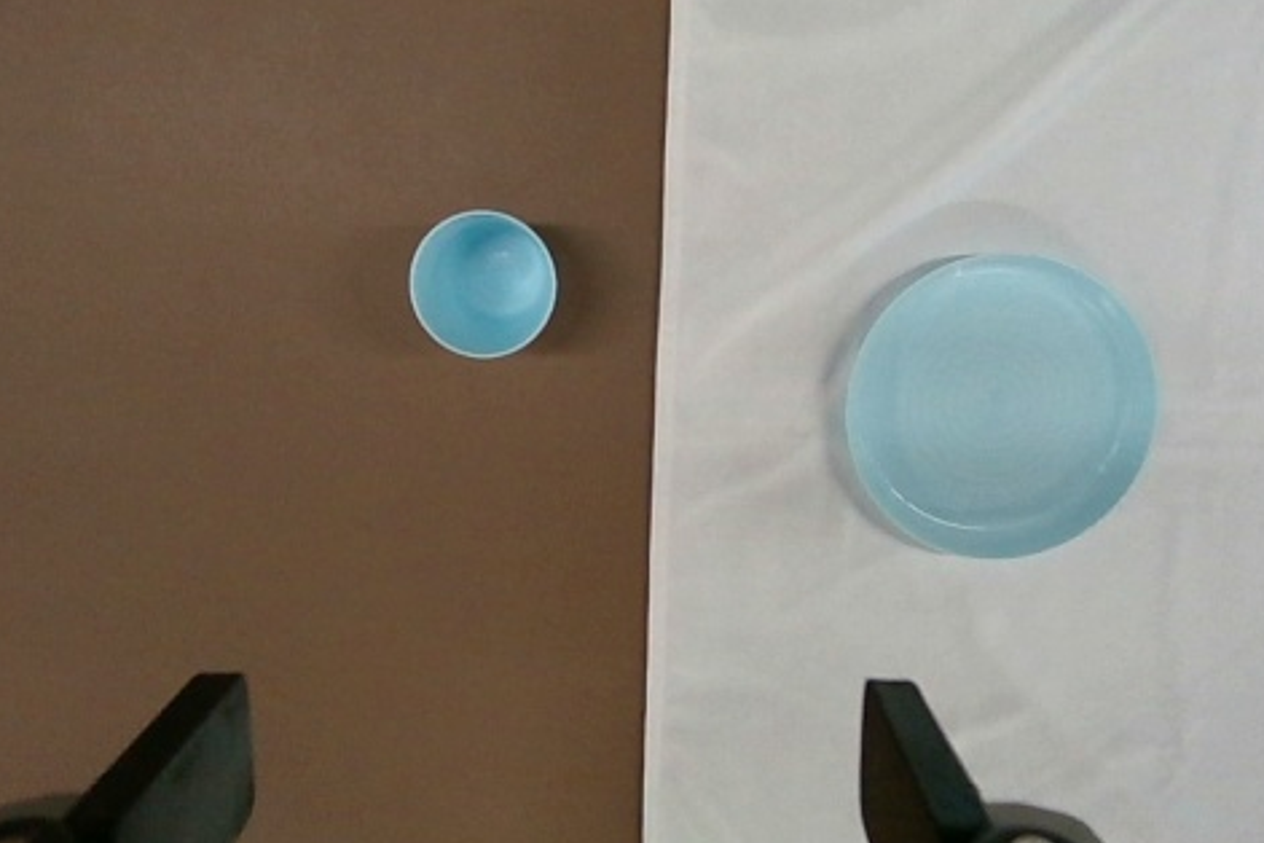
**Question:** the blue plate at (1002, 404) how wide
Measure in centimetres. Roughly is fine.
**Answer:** 19 cm.

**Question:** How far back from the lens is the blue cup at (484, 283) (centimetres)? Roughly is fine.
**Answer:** 62 cm.

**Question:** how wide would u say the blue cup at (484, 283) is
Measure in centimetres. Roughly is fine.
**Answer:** 8 cm.

